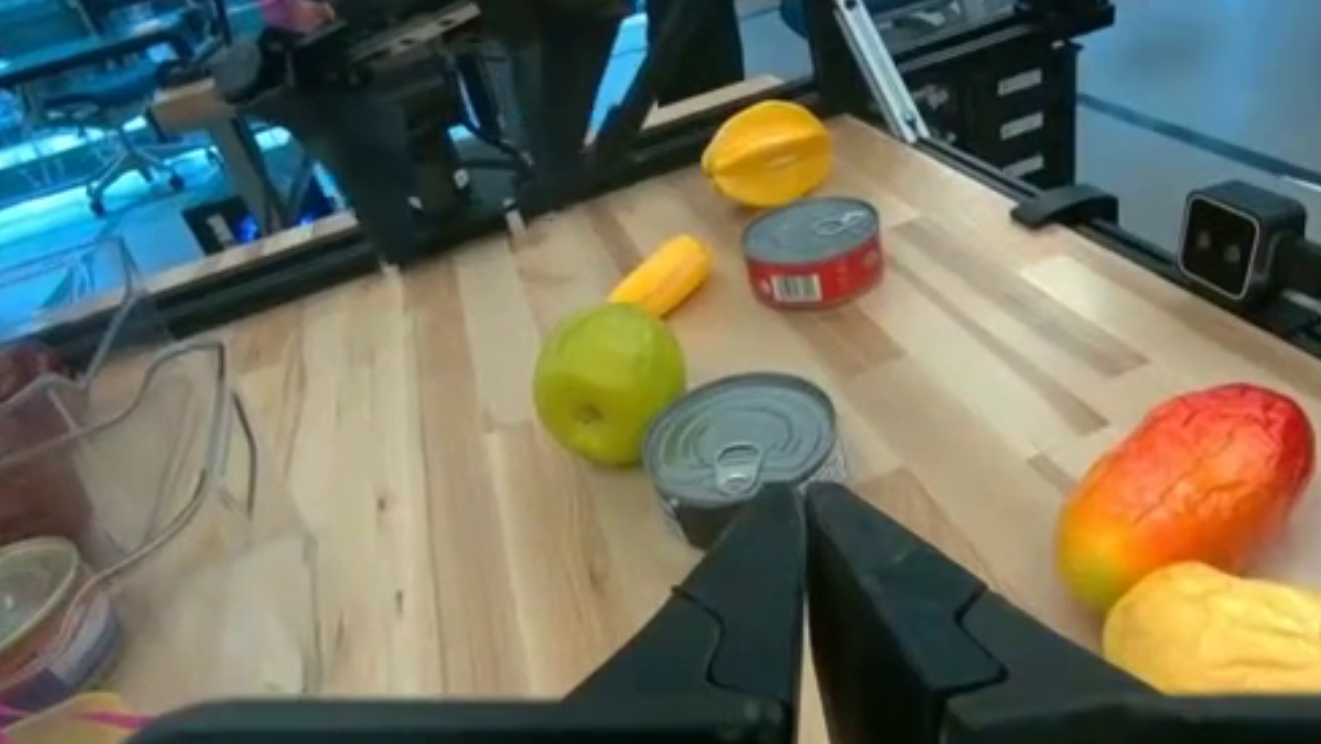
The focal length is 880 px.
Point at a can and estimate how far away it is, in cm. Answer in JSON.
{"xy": [742, 435], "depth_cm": 38.1}
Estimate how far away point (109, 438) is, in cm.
44.1
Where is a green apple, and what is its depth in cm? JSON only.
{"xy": [610, 367], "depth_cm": 39.2}
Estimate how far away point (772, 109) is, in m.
0.629
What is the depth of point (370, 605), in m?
0.386
